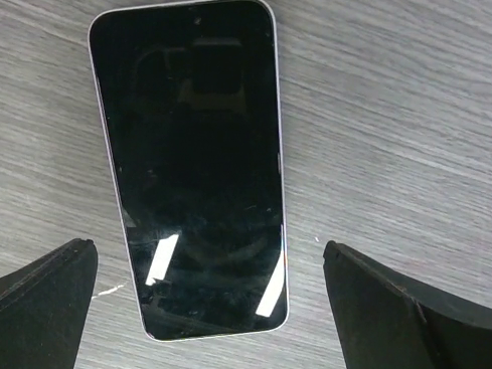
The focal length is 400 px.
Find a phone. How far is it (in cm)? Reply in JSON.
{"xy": [187, 69], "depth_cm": 16.8}
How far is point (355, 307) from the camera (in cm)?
11.8
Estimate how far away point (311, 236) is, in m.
0.20
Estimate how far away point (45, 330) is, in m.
0.11
